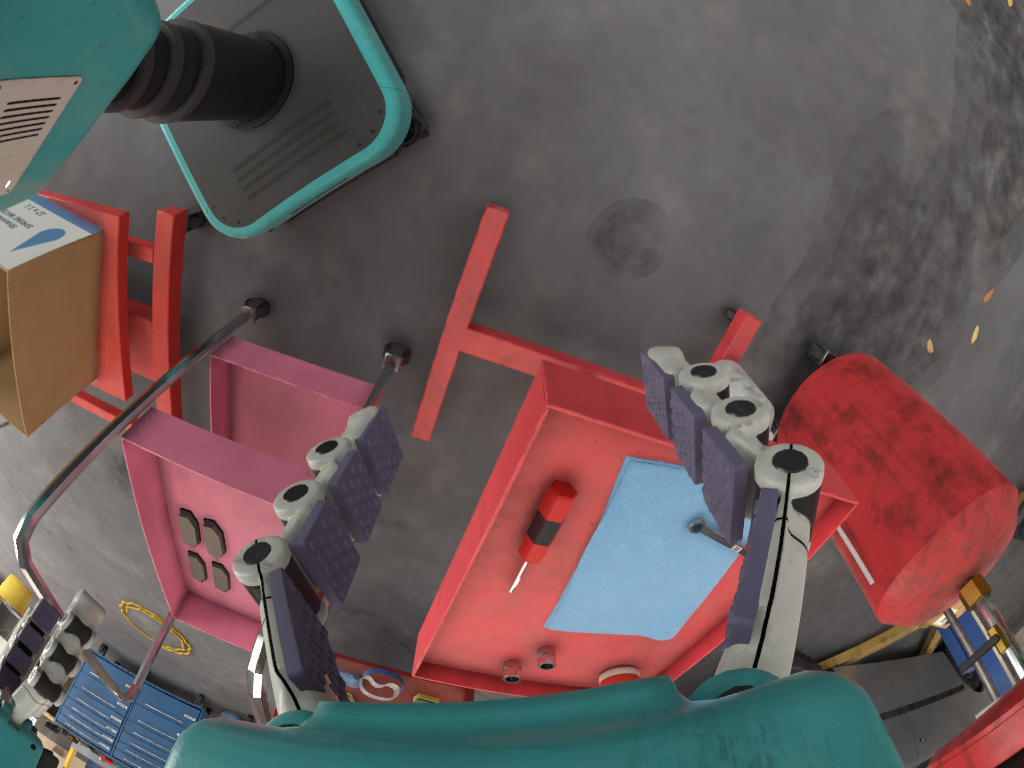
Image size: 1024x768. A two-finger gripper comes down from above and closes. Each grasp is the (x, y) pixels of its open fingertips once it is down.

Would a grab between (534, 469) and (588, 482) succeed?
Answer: No

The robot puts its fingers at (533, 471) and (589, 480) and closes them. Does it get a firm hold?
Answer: No

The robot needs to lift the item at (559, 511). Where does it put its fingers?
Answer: [[521, 514], [564, 523]]

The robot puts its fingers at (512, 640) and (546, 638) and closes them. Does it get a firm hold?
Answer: No

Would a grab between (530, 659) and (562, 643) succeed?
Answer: Yes

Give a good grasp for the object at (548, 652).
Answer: [[529, 652], [563, 651]]

